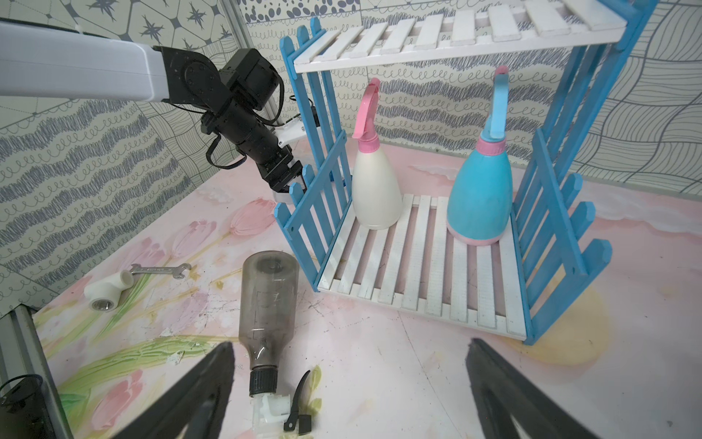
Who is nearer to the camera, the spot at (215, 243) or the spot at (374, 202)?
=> The spot at (374, 202)
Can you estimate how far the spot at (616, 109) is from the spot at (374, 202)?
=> 407 mm
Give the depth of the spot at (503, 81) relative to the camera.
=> 273 mm
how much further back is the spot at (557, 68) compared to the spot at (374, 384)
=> 97 mm
